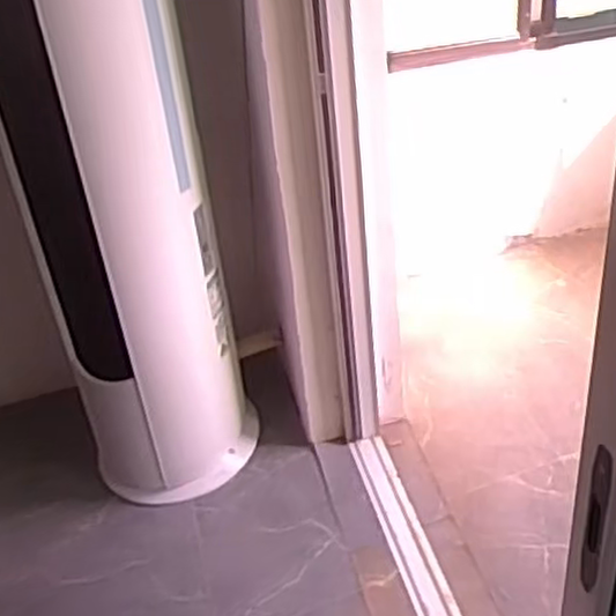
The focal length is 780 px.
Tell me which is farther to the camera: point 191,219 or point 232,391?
point 232,391

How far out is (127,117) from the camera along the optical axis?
1.55 m

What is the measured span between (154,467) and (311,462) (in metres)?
0.38

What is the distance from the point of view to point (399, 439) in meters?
2.13

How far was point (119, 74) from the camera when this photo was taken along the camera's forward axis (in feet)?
4.94

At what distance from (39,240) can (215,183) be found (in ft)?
1.28

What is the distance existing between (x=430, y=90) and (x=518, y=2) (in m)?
0.39

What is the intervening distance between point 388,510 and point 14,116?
3.968 feet

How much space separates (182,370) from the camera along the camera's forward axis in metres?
1.93

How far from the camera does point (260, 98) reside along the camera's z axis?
1.60 m

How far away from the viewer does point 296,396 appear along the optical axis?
85.87 inches

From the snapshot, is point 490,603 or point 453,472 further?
point 453,472

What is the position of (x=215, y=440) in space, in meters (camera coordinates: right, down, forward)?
(-0.211, 0.311, 2.090)

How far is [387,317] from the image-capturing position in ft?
6.34

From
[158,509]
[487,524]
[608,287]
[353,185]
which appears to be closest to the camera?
[608,287]

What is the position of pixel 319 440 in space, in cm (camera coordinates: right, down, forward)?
(4.5, 33.1, 214.6)

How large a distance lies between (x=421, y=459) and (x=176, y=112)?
1068 mm

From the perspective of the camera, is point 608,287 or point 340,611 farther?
point 340,611

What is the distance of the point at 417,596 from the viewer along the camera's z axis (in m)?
1.78

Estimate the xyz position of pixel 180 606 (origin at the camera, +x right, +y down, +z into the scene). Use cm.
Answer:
(-25.0, 61.8, 187.4)

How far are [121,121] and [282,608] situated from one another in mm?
1077

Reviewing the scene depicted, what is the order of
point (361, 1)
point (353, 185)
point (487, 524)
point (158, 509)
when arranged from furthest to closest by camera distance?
point (158, 509)
point (487, 524)
point (353, 185)
point (361, 1)

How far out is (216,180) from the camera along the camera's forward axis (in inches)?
74.43
